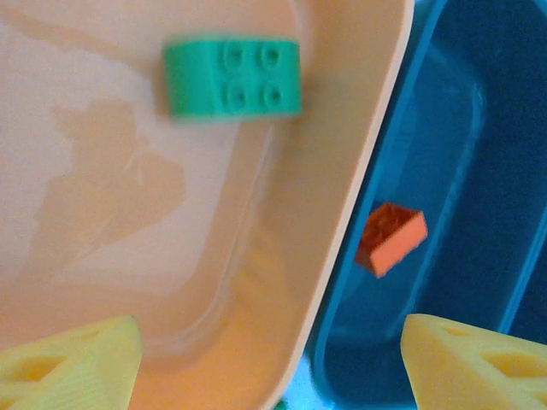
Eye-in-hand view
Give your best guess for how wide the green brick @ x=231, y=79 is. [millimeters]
Measured across, the green brick @ x=231, y=79 comes to 30 mm.
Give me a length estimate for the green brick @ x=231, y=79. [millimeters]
The length of the green brick @ x=231, y=79 is about 58 mm.
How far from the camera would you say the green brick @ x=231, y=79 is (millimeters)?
The range from the camera to the green brick @ x=231, y=79 is 130 mm.
